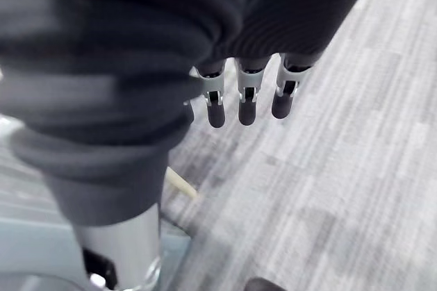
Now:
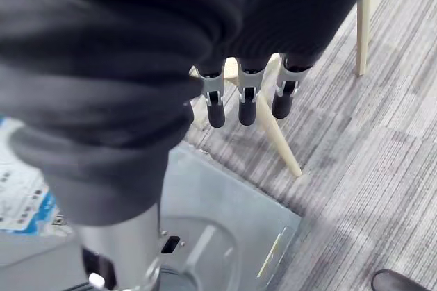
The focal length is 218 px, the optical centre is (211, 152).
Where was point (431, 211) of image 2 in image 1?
[290, 222]
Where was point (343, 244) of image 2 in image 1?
[225, 257]
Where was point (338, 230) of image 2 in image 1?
[222, 245]
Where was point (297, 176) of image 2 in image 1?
[192, 196]
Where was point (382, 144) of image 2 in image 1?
[258, 167]
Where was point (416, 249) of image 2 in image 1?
[278, 256]
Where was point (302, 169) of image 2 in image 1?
[197, 189]
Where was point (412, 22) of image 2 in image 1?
hidden
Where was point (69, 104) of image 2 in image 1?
on the gripper
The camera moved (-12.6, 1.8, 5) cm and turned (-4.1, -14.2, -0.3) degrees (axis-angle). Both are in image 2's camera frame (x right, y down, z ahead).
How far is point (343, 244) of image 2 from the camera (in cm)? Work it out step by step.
Same point in image 1: (225, 257)
Lens distortion: small
Corrected for the turn = (225, 257) rotated by (4.1, 14.2, 0.3) degrees = (279, 243)
Parallax in x = 279 − 343 = -64 px
Pixels from centre = 279 − 211 = 68 px
Depth = (focal length × move right − pixels from centre × move ahead) / parallax = (218 × (-12.6) − 68 × 5) / (-64) = (-2746.8 − 340) / (-64) = -3086.8 / (-64) = 48.2 cm
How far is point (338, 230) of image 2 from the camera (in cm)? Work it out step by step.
Same point in image 1: (222, 245)
Lens distortion: small
Corrected for the turn = (222, 245) rotated by (4.1, 14.2, 0.3) degrees = (276, 231)
Parallax in x = 276 − 338 = -62 px
Pixels from centre = 276 − 211 = 65 px
Depth = (focal length × move right − pixels from centre × move ahead) / parallax = (218 × (-12.6) − 65 × 5) / (-62) = (-2746.8 − 325) / (-62) = -3071.8 / (-62) = 49.5 cm
